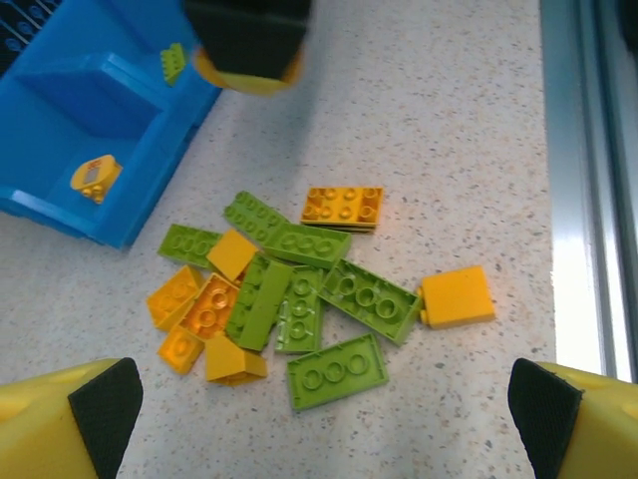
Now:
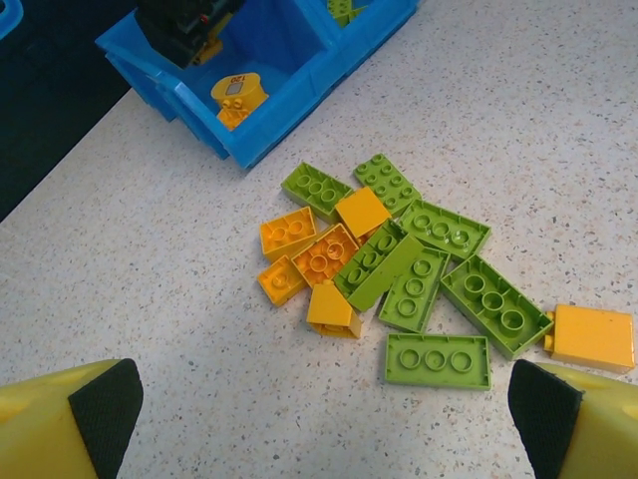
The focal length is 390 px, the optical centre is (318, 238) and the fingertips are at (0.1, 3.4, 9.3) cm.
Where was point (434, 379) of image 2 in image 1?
[339, 390]
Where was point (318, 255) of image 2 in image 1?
[204, 311]
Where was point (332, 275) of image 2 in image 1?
[225, 324]
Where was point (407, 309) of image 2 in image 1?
[298, 332]
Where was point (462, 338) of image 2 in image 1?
[351, 342]
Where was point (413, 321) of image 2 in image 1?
[307, 341]
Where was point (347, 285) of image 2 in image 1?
[238, 330]
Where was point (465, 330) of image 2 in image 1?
[356, 332]
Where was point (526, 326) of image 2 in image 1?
[401, 309]
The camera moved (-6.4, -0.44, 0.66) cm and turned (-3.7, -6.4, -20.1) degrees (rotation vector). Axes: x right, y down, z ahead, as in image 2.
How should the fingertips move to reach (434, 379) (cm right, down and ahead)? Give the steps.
In image 1: (339, 390)
Lens distortion: small
With the camera's turn undone = (339, 390) rotated by (3.7, 6.4, 20.1) degrees = (333, 368)
Shift in x = 333 − 434 = -101 px
Pixels from centre = 333 − 318 = 15 px
Depth = (focal length × move right − pixels from centre × move ahead) ÷ shift = (390 × (-6.4) − 15 × 0.66) ÷ (-101) = (-2496 − 9.9) ÷ (-101) = -2505.9 ÷ (-101) = 24.8 cm
Right of the camera = (x − centre x) × depth ÷ focal length = (434 − 318) × 24.8 ÷ 390 = 7.4 cm
Down from the camera = (y − centre y) × depth ÷ focal length = (379 − 238) × 24.8 ÷ 390 = 9.0 cm
From the fingertips = (right, down, depth) − fingertips = (7.4, 9.0, 24.8) − (0.1, 3.4, 9.3) = (7.3, 5.6, 15.5) cm
Would the fingertips close on that exact spot? no
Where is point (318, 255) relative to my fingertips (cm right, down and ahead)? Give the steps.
In image 1: (204, 311)
Lens distortion: small
With the camera's turn undone = (204, 311) rotated by (3.7, 6.4, 20.1) degrees = (237, 249)
Shift in x = 237 − 318 = -81 px
Pixels from centre = 237 − 318 = -81 px
Depth = (focal length × move right − pixels from centre × move ahead) ÷ shift = (390 × (-6.4) − (-81) × 0.66) ÷ (-81) = (-2496 − (-53.46)) ÷ (-81) = -2442.54 ÷ (-81) = 30.2 cm
Right of the camera = (x − centre x) × depth ÷ focal length = (318 − 318) × 30.2 ÷ 390 = 0.0 cm
Down from the camera = (y − centre y) × depth ÷ focal length = (255 − 238) × 30.2 ÷ 390 = 1.3 cm
From the fingertips = (right, down, depth) − fingertips = (0.0, 1.3, 30.2) − (0.1, 3.4, 9.3) = (-0.1, -2.1, 20.9) cm
Would the fingertips close on that exact spot? no
